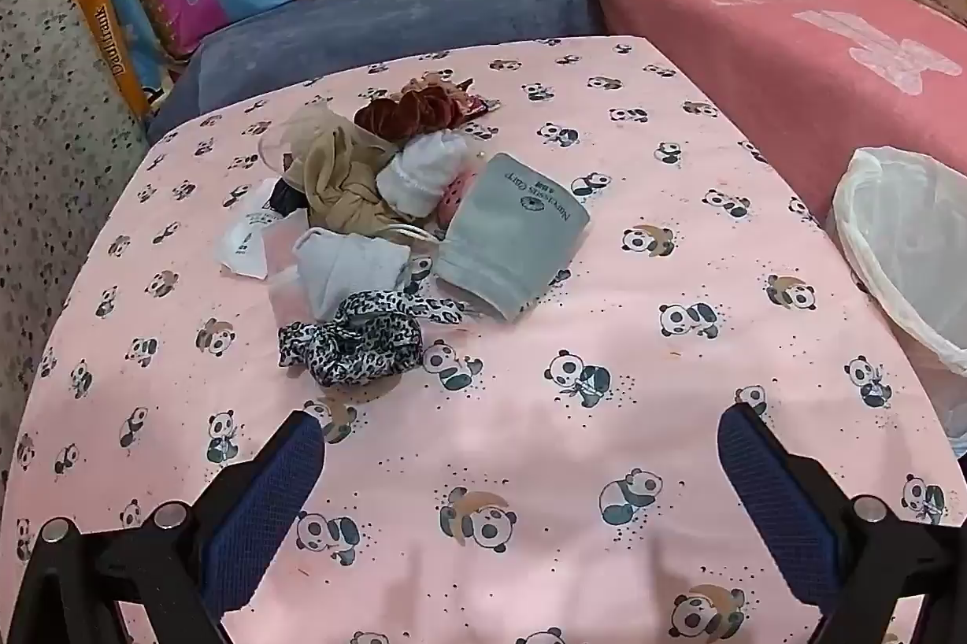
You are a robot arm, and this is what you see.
the blue cushion vs the pink panda-print cloth at column 522, row 571 nearer ... pink panda-print cloth
object width the grey pouch (inches) ... 2.8
the grey pouch observed depth (inches) ... 11.1
range the pink panda-print cloth at column 522, row 571 to the blue cushion at column 474, row 0 (inches) ... 32.5
